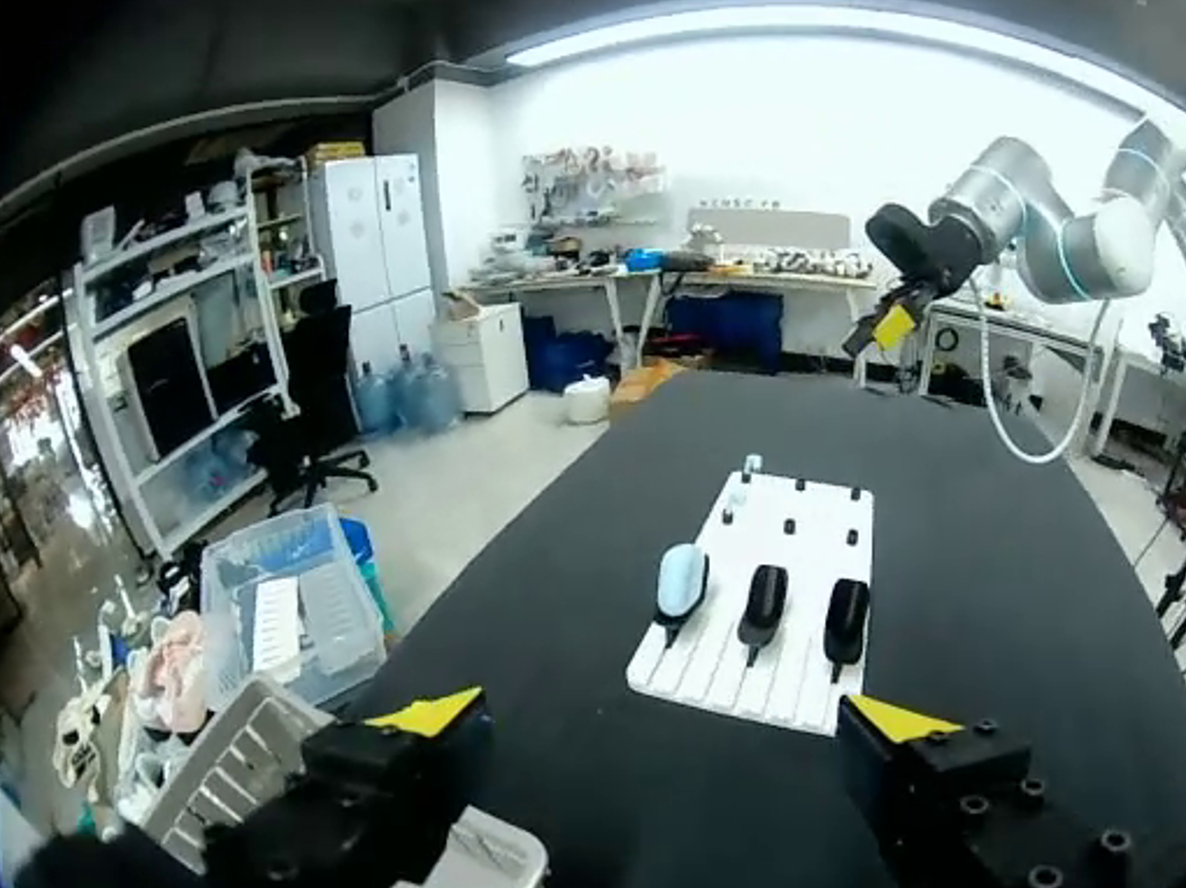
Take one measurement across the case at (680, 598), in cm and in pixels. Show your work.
Physical size ≈ 6.3 cm
Opposite edges: (677, 631), (686, 541)
Size in the image = √((686 - 677)² + (631 - 541)²) = 90 px
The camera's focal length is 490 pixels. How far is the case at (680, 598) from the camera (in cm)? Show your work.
Distance from the camera = focal length · physical size / size in the image = 490 · 6.3 / 90 = 34.3 cm
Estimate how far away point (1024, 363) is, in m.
2.45
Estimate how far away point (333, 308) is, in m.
1.92
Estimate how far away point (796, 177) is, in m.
2.44
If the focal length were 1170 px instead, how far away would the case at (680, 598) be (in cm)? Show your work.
Distance from the camera = focal length · physical size / size in the image = 1170 · 6.3 / 90 = 81.9 cm
